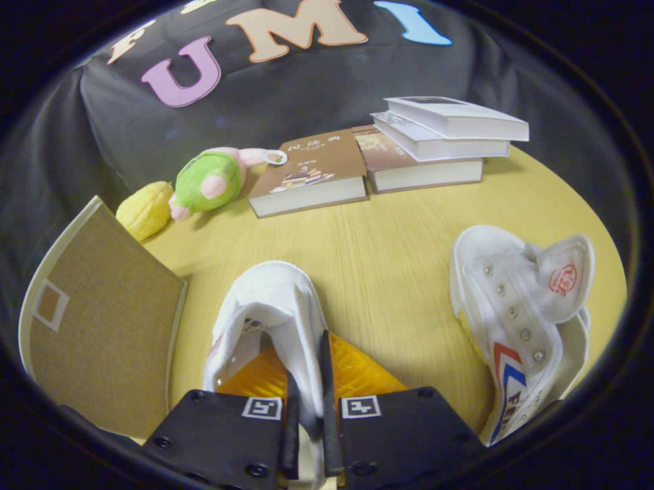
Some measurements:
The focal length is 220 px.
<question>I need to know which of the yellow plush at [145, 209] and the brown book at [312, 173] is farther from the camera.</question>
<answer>yellow plush</answer>
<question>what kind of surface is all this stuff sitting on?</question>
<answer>a yellowish wood-look tabletop</answer>
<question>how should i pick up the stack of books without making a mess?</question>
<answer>lift them one at a time from the top so the stack doesn't slide apart.</answer>
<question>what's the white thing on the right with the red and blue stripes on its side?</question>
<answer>it's a white canvas sneaker.</answer>
